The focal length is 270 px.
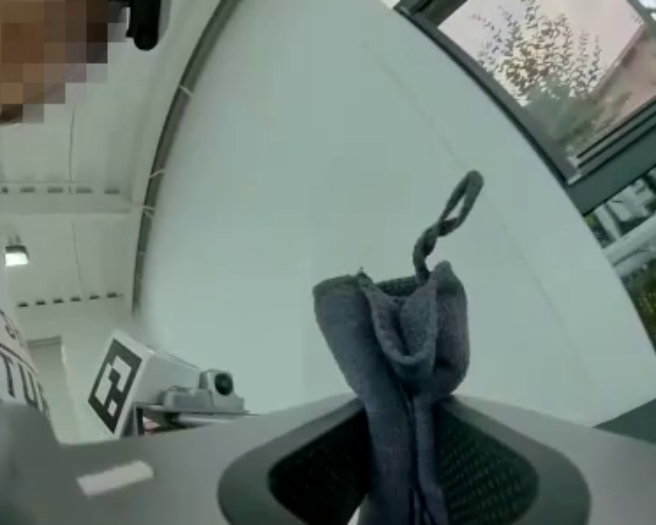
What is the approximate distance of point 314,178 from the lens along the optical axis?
612 mm

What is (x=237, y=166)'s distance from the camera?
91.9 cm

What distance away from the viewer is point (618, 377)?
193mm

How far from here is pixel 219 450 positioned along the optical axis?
2.52 inches

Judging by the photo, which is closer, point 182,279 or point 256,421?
point 256,421

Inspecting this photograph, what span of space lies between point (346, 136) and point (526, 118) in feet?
1.408

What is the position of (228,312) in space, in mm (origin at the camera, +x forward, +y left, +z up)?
(1013, 376, -184)

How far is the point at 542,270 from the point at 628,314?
13.1 centimetres

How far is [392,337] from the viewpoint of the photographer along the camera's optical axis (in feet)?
0.297

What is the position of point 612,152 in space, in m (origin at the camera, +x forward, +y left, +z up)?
(0.325, -0.575, 0.247)

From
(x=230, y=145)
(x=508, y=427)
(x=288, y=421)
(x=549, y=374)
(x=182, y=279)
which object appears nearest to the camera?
(x=508, y=427)

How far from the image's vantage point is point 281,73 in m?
0.742

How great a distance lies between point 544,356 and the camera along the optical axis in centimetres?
27.3

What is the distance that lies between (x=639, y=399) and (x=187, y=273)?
165.9 cm

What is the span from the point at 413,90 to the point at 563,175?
0.378m

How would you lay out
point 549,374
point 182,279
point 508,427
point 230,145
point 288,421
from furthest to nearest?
point 182,279, point 230,145, point 549,374, point 288,421, point 508,427

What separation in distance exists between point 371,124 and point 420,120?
0.113m

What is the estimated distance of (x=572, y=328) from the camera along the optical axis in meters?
0.244

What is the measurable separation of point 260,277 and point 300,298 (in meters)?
0.205

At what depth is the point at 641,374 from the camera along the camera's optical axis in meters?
0.170

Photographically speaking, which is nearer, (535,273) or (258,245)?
(535,273)

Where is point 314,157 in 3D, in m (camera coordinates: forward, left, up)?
(0.614, 0.038, 0.243)

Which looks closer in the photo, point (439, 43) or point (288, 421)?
point (288, 421)
